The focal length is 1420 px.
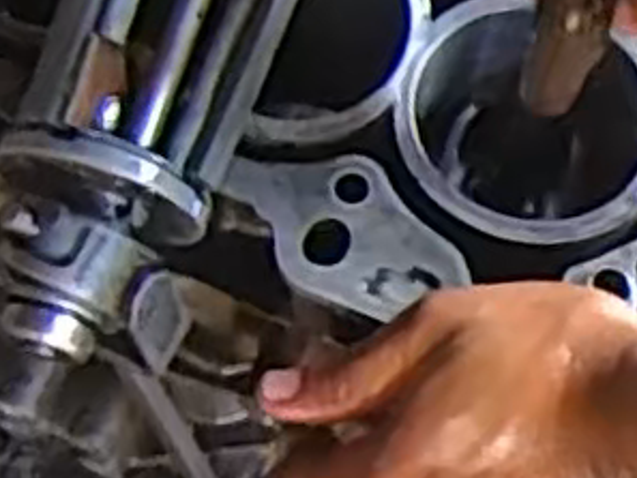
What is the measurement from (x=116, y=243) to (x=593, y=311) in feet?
0.420

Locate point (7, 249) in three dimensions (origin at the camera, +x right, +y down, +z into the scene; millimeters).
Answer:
(-82, 3, 375)

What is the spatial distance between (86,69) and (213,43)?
0.037m

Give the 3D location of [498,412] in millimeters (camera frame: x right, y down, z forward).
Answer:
(46, 45, 368)

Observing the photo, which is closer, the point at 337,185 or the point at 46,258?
the point at 46,258

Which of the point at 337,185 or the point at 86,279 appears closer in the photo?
the point at 86,279

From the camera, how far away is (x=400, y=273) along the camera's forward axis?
419mm

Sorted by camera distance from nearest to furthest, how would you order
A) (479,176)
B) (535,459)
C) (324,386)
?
1. (535,459)
2. (324,386)
3. (479,176)

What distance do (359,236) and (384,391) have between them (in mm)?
51

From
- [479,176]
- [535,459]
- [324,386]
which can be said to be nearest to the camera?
[535,459]

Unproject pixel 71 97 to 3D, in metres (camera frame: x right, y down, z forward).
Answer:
(-0.065, -0.037, 0.371)

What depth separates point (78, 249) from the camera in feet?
1.226

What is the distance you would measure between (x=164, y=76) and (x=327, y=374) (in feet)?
0.319

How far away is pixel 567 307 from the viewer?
38.0 centimetres

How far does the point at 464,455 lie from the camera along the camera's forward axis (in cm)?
37.0

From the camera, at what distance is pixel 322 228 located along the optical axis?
421 millimetres

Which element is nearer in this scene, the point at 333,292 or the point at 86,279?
the point at 86,279

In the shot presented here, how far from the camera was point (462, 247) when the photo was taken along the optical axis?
42.1 centimetres

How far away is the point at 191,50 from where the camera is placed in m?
0.386

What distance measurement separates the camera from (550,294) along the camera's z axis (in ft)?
1.271

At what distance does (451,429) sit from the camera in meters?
0.370

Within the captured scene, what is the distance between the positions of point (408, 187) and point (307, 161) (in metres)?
0.032

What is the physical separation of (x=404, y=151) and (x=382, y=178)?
0.046 feet
